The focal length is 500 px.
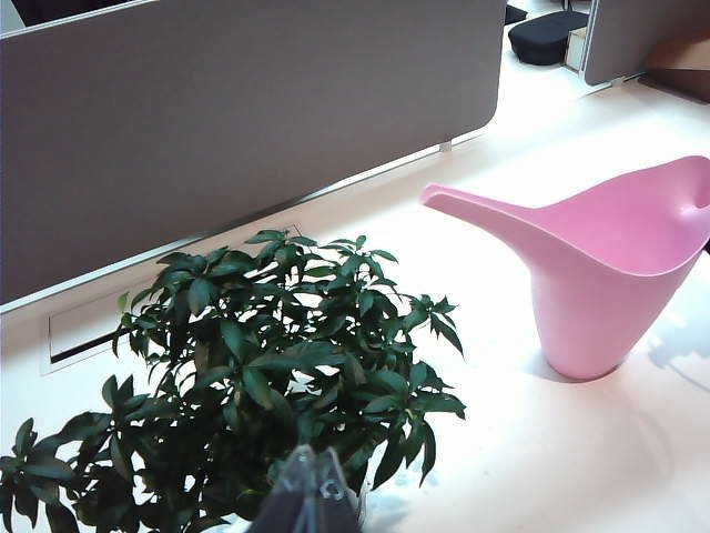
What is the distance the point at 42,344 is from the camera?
2.275 ft

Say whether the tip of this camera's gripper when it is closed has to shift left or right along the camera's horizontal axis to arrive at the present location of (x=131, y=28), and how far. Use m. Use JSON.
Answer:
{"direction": "left", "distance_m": 0.258}

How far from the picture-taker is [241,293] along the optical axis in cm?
29.2

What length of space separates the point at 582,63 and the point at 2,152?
0.95 m

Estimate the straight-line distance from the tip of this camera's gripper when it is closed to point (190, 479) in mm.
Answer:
223

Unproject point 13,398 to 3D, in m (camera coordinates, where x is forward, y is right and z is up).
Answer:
(0.633, -0.440, -0.164)

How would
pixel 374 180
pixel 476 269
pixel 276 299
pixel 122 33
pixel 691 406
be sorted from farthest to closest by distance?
1. pixel 374 180
2. pixel 476 269
3. pixel 122 33
4. pixel 691 406
5. pixel 276 299

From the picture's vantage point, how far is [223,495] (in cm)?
27.1

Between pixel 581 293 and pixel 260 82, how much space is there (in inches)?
19.48

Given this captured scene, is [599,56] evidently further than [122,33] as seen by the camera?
Yes

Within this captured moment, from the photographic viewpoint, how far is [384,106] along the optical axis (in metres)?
0.80

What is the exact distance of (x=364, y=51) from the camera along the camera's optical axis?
0.72 metres

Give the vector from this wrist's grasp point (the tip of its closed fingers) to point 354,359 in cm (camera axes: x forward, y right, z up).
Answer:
(18.2, 0.4, -1.2)

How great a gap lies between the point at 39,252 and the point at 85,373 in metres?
0.19

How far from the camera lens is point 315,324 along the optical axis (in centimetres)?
29.5

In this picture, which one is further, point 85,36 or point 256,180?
point 256,180

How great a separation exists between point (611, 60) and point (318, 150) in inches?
23.72

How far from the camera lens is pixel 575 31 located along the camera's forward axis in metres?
1.08

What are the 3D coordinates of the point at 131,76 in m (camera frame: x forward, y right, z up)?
(0.612, -0.282, 0.232)

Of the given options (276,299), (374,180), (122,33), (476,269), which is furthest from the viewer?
(374,180)

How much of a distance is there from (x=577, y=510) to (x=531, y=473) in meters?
0.05

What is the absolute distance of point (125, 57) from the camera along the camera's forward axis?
23.50 inches

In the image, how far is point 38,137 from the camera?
611 millimetres

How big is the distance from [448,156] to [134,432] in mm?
758

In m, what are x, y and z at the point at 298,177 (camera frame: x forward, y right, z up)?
(0.813, -0.106, 0.146)

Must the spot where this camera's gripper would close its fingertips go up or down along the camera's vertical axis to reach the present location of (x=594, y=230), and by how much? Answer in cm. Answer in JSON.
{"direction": "up", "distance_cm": 7.5}

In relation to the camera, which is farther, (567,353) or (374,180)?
(374,180)
